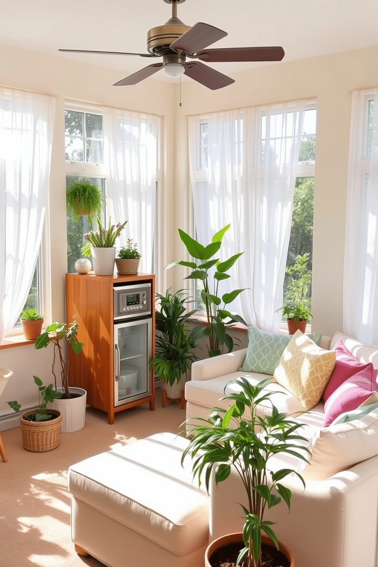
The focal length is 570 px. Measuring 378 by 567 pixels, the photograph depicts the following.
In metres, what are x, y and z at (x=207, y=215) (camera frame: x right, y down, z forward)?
(0.17, -0.65, 5.39)

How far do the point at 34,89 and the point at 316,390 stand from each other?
3139 mm

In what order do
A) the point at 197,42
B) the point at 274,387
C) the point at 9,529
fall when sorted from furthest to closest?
the point at 274,387 → the point at 9,529 → the point at 197,42

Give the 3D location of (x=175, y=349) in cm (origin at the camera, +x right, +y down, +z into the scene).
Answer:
(-12, 58, 498)

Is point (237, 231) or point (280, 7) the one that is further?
point (237, 231)

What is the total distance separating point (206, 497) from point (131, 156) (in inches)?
135

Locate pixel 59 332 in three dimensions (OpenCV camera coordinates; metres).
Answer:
(-0.99, 0.38, 4.36)

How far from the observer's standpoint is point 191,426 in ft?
14.0

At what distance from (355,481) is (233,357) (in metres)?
2.38

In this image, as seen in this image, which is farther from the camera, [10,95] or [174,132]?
[174,132]

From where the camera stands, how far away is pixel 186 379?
17.1 ft

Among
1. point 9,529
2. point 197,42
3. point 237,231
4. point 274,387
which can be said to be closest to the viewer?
point 197,42

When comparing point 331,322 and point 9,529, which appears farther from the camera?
point 331,322

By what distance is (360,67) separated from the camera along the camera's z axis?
429 cm

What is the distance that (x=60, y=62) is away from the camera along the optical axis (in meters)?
4.67

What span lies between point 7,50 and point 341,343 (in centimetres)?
329

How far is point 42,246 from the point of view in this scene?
4.75 m

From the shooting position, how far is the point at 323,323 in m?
4.65

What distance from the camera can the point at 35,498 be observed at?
343 cm

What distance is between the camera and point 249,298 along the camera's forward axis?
5.02 metres

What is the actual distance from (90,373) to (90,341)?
0.28m

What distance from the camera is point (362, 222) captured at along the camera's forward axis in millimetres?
4297

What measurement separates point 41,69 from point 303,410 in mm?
3283
